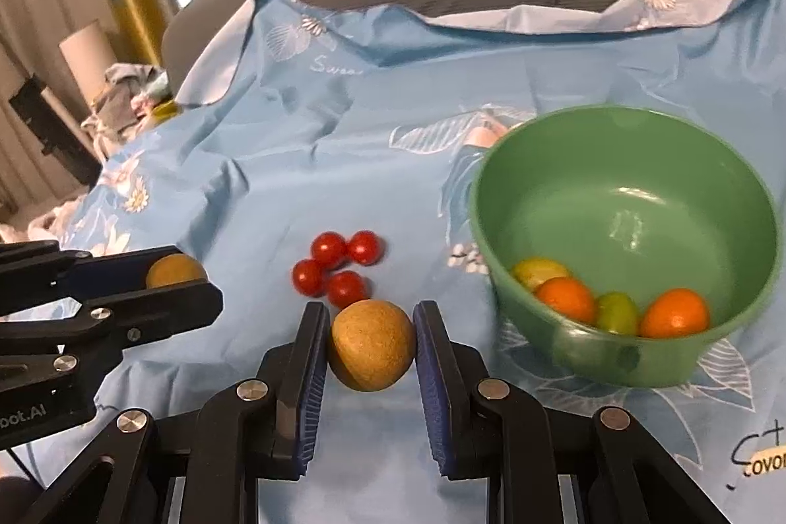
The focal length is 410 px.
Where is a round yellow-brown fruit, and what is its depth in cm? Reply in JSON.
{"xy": [371, 334], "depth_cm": 10.6}
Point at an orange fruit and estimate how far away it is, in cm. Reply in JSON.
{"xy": [562, 293], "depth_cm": 20.3}
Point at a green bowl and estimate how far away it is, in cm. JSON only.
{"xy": [635, 198], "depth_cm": 27.8}
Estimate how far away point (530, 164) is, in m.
0.287
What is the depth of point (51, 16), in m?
1.036
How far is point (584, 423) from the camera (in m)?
0.067
